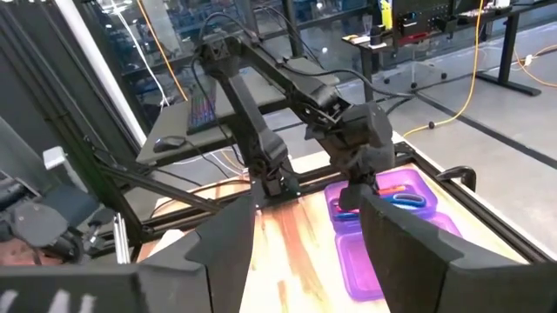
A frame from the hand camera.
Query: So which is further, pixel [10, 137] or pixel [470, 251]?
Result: pixel [10, 137]
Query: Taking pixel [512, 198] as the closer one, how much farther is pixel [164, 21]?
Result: 1.53 meters
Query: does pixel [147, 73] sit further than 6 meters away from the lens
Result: no
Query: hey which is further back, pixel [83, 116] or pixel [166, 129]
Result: pixel [83, 116]
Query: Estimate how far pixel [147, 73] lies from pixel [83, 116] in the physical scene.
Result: 0.90 meters
